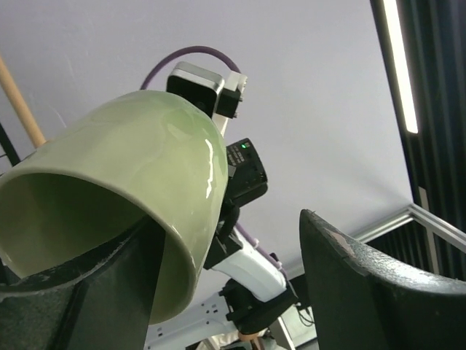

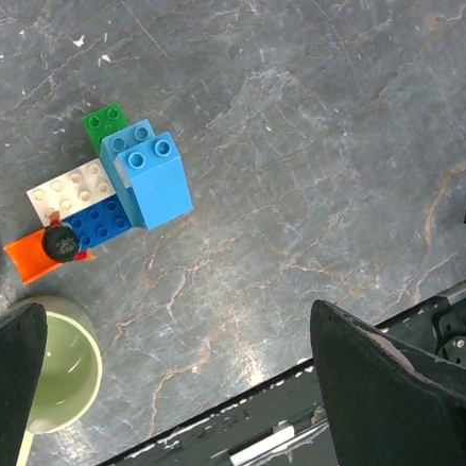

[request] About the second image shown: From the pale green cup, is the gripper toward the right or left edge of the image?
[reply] Right.
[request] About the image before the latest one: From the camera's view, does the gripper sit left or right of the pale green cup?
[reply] Right.
